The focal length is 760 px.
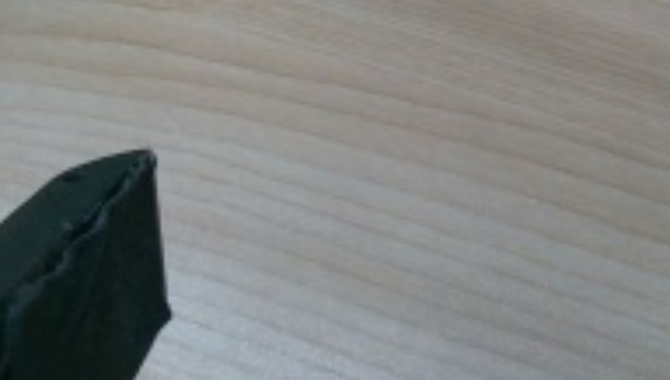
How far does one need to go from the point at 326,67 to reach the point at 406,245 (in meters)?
0.054

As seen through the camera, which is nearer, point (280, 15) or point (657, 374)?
point (657, 374)

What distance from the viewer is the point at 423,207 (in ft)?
0.554

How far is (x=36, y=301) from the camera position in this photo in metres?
0.070

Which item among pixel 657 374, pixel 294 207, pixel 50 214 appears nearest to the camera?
pixel 50 214

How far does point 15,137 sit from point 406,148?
0.095m

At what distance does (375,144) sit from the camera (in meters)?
0.178

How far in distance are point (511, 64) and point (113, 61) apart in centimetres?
10.2

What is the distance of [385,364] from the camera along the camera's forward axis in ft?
0.499

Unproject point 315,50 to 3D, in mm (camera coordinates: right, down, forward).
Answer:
(-5, -36, 195)

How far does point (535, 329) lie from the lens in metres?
0.152

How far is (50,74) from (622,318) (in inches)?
5.94

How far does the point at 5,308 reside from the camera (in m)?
0.067

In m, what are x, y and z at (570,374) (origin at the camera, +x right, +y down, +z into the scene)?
(0.046, 0.036, 0.147)

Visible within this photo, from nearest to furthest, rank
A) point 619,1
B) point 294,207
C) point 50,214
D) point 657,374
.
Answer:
point 50,214 → point 657,374 → point 294,207 → point 619,1

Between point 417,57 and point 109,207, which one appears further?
point 417,57

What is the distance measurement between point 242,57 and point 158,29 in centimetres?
2.6

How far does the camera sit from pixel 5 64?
20.3 centimetres

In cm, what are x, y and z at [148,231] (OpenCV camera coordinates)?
(-2.2, 0.5, 9.5)

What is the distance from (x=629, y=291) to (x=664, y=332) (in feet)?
0.035

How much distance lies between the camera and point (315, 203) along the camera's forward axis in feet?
0.564

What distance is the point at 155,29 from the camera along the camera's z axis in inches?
8.04

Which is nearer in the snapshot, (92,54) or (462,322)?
(462,322)
